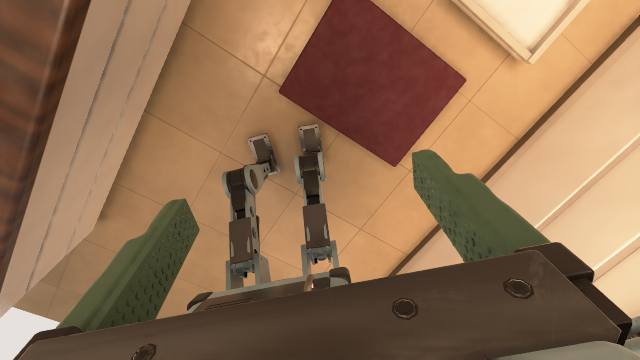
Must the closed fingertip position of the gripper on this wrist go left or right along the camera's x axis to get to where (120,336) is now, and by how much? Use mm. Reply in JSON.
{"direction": "left", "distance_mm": 32}

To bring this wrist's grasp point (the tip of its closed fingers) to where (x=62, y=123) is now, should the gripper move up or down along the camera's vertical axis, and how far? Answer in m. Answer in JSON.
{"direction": "up", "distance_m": 0.141}

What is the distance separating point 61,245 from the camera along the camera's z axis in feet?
3.815

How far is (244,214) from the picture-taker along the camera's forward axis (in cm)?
90.0

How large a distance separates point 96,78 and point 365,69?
906mm

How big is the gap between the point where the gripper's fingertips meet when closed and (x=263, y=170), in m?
1.075

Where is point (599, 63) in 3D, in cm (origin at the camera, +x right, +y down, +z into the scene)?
(115.7, -48.2, 126.9)

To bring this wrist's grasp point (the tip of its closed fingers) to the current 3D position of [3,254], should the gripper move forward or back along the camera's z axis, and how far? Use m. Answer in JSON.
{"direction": "forward", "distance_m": 0.378}

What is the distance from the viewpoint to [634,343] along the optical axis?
0.610 feet

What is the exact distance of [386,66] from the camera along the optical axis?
124.4 centimetres

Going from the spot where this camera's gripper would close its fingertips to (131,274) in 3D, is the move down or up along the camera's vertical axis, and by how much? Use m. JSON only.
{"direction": "down", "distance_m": 0.026}

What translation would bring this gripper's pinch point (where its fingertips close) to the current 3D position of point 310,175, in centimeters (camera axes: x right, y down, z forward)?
(-1.9, -2.0, 76.0)

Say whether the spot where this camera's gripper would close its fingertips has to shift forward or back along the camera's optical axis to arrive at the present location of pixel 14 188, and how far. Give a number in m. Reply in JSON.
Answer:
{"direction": "forward", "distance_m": 0.317}

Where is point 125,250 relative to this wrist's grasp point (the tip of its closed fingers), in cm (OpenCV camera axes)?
(-6.5, 2.1, -3.6)

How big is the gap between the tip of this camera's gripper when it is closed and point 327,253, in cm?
67.1

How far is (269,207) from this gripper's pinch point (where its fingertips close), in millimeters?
1408

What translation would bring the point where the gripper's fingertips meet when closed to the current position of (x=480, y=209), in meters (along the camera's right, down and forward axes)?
(0.060, 0.003, -0.056)

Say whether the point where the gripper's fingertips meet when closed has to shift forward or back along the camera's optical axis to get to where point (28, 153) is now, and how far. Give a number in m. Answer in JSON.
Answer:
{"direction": "forward", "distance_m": 0.296}

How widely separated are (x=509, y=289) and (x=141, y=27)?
1034mm

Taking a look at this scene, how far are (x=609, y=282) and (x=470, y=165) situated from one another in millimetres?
716
